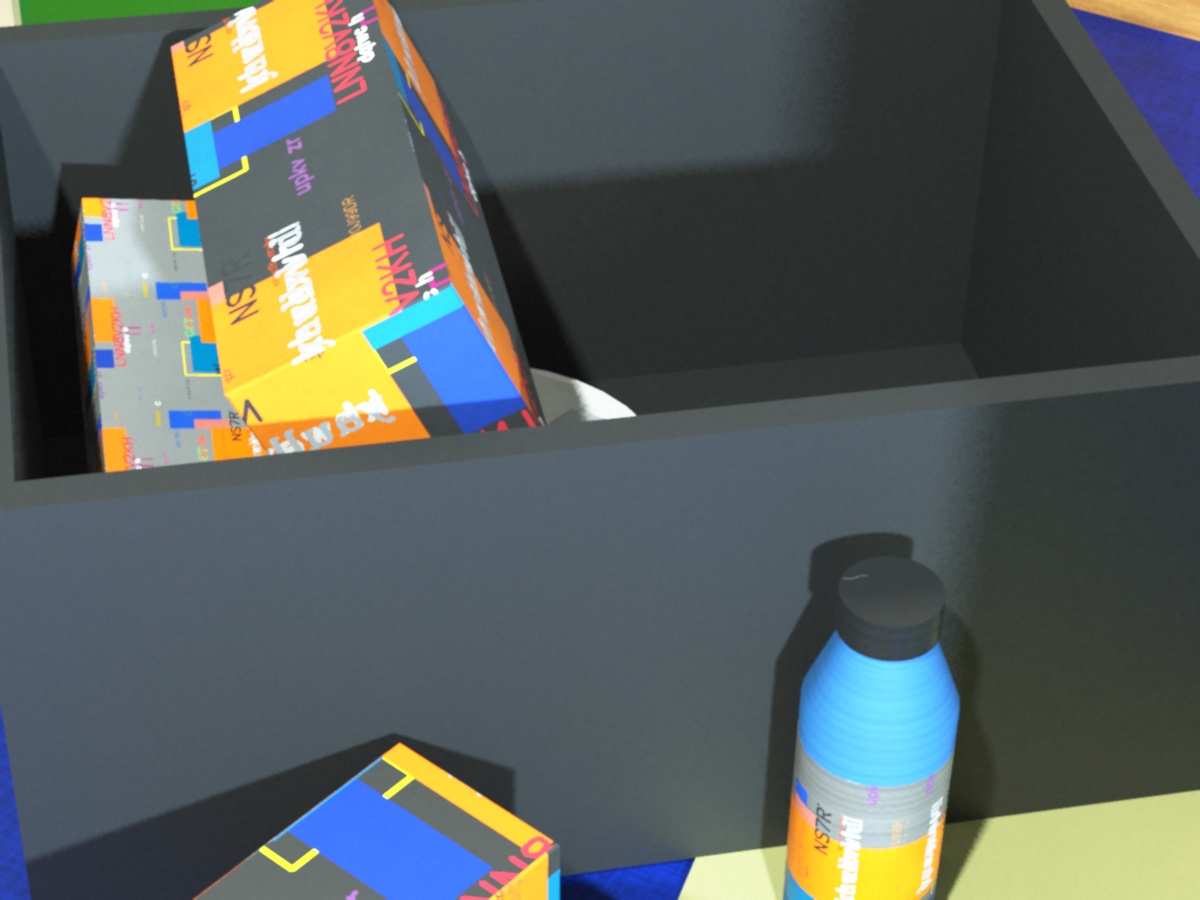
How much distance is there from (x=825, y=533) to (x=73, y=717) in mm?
221

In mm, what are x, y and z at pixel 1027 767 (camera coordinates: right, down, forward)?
(136, 101, 884)

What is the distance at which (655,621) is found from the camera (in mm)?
813

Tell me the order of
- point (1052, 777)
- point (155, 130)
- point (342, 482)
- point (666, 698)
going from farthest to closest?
1. point (155, 130)
2. point (1052, 777)
3. point (666, 698)
4. point (342, 482)

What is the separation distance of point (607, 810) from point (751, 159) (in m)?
0.28

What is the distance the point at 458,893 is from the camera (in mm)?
765

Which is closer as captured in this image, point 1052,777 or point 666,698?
point 666,698

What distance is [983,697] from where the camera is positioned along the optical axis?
860 millimetres

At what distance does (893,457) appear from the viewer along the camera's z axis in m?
0.79

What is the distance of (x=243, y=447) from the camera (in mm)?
887

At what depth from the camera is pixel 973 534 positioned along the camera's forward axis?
32.15 inches

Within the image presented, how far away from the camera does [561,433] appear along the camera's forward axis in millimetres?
772

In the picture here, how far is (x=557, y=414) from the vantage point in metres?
1.01

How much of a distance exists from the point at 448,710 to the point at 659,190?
275 millimetres

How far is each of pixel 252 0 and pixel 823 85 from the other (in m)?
1.62

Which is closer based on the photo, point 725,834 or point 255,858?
point 255,858

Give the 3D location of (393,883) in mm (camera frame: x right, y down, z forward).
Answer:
(-57, 120, 768)
